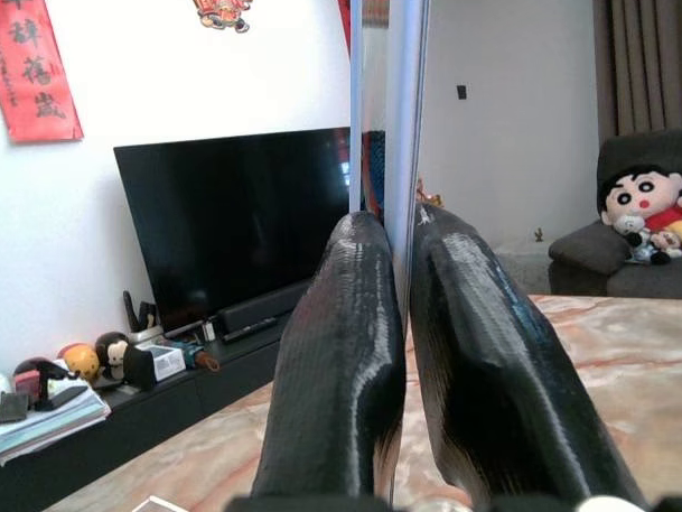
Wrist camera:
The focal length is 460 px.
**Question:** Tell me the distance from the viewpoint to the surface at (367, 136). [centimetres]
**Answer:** It's roughly 9.1 centimetres from the lens.

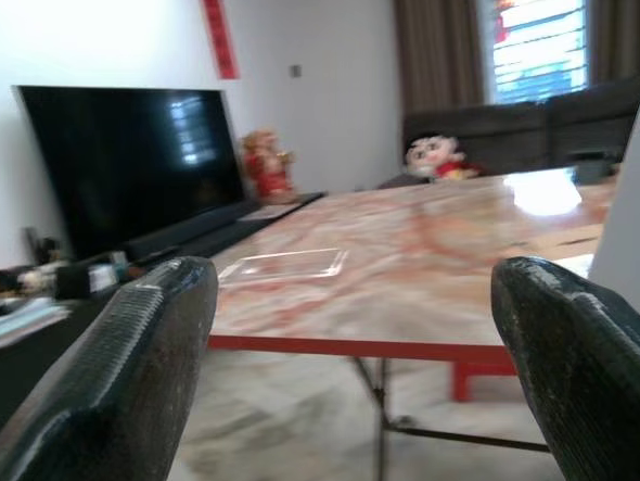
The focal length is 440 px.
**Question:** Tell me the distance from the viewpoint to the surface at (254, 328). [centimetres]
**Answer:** It's roughly 49.0 centimetres from the lens.

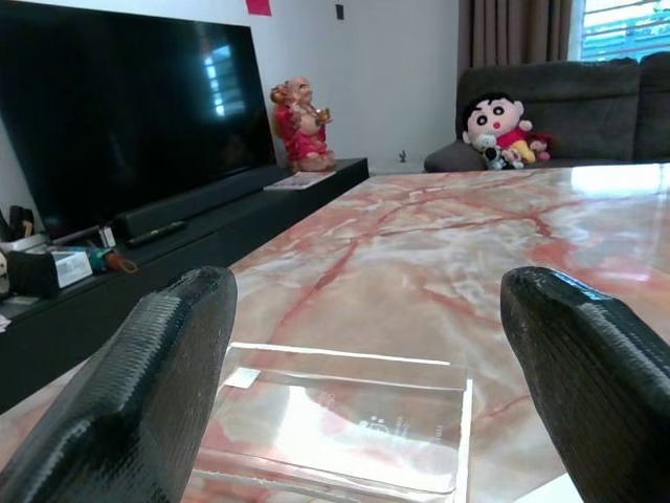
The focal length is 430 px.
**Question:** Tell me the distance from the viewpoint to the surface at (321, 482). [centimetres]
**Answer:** It's roughly 22.2 centimetres from the lens.

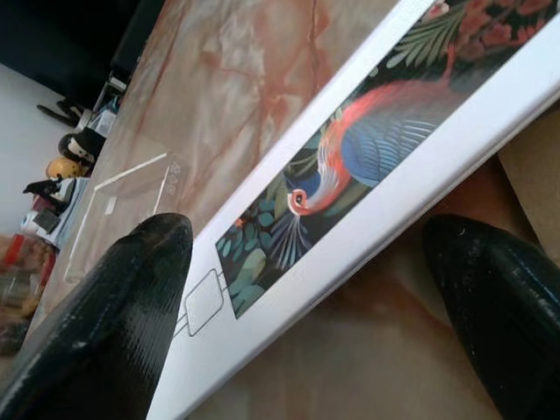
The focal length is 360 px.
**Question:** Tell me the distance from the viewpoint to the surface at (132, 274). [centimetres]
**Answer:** It's roughly 6.4 centimetres from the lens.

